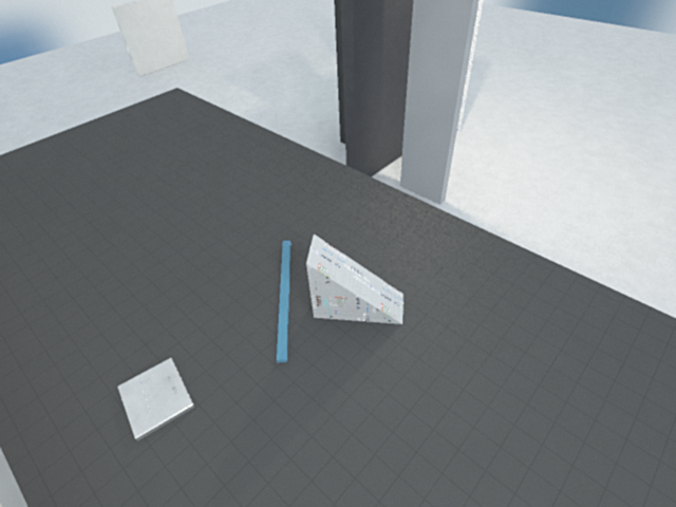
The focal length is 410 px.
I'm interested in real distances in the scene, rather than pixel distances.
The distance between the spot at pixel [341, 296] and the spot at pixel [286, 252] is 218 mm.
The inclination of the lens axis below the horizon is 44°.
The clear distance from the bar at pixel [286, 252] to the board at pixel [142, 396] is 145 mm.
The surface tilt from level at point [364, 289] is 41°.
